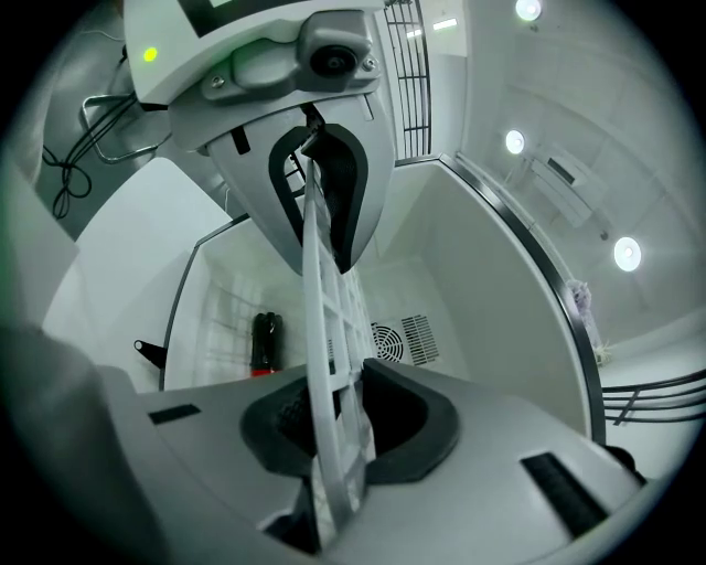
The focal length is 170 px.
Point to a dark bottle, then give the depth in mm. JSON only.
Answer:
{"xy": [267, 342], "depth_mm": 290}

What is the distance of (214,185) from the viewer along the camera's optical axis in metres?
1.14

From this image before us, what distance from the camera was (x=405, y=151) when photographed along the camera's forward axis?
142.58 inches

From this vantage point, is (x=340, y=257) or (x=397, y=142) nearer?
(x=340, y=257)

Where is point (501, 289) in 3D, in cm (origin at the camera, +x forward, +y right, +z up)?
(13.6, 15.1, -1.0)

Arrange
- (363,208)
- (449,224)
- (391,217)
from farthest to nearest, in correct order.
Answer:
(391,217), (449,224), (363,208)

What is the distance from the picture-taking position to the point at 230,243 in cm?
23.8

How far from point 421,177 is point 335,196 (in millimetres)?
167

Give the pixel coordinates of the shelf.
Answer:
(323, 330)

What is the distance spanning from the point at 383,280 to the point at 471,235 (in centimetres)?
20.7

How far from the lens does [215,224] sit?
1.024 ft

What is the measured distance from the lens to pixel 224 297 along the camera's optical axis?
25.9 cm

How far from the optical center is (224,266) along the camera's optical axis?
26.2 centimetres

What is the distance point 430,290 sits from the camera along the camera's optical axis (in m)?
0.32

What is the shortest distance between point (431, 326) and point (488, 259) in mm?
177

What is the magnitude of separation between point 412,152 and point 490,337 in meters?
5.23

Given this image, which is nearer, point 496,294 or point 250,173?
point 250,173

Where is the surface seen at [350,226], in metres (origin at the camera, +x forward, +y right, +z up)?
(0.102, -0.002, 0.034)

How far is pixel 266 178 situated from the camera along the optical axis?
0.07 metres
